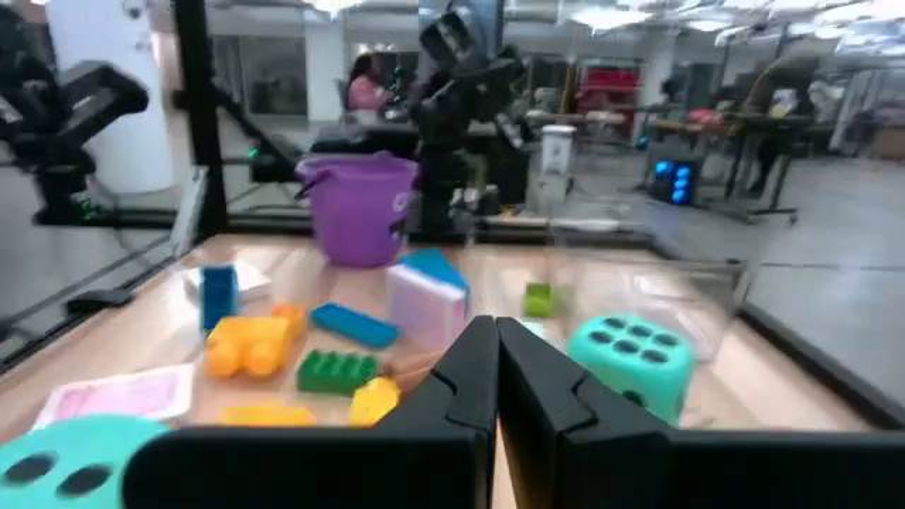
The true width of the small green brick @ (334, 372) is 36 mm.
Looking through the camera, the small green brick @ (334, 372) is about 377 mm away.
The physical length of the small green brick @ (334, 372) comes to roughly 64 mm.
The estimated depth of the cyan die @ (632, 352) from the camera is 325 mm.
